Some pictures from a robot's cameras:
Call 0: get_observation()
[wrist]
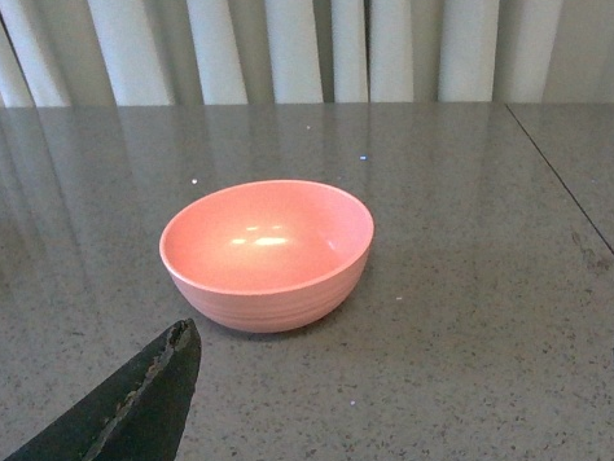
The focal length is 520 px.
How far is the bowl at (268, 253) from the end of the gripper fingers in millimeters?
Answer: 295
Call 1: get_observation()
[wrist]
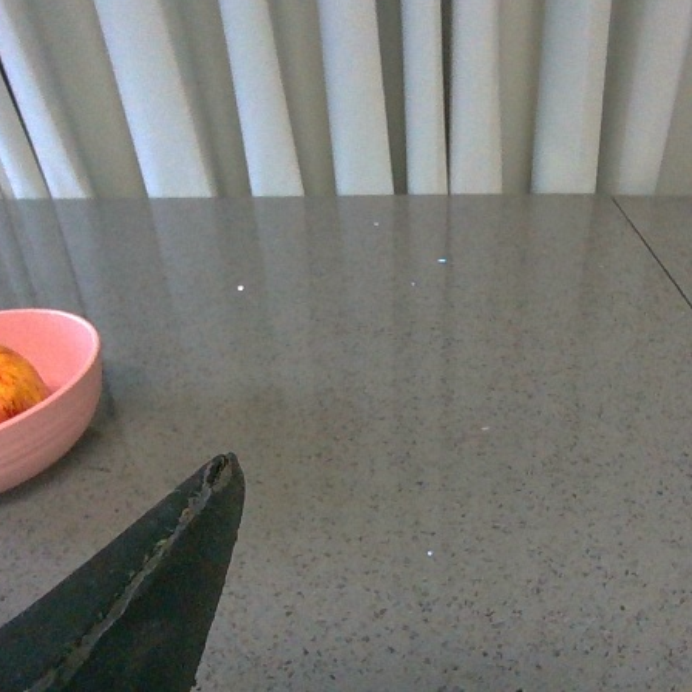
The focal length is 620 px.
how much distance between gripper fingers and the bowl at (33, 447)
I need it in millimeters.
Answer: 271
